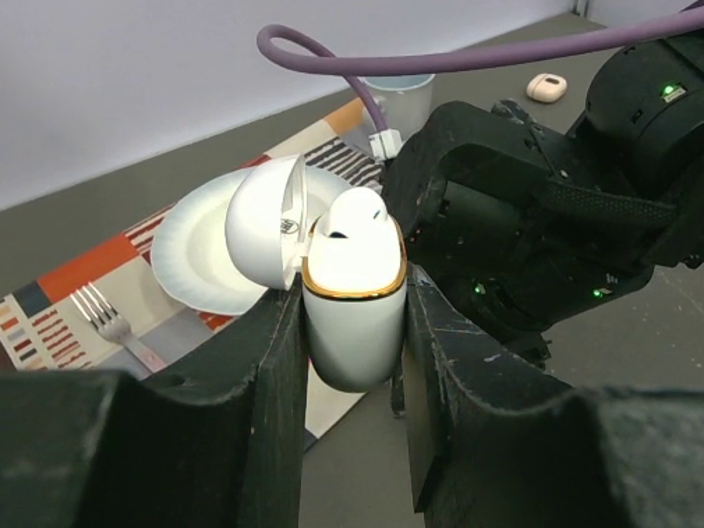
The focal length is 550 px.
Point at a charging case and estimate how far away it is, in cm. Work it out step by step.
Pixel: (350, 259)
Edge pixels: (257, 166), (401, 352)
Size in pixels = sqrt((401 - 257)^2 + (352 - 166)^2) = 235 px
Physical size: about 5.2 cm
Depth = focal length * physical size / size in pixels = 550 * 5.2 / 235 = 12.2 cm
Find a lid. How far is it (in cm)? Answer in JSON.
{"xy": [266, 229], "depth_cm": 10.9}
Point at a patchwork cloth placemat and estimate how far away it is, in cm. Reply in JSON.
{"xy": [34, 329], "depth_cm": 50.0}
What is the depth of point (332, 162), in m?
0.66
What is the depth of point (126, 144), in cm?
72.0
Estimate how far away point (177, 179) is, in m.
0.67
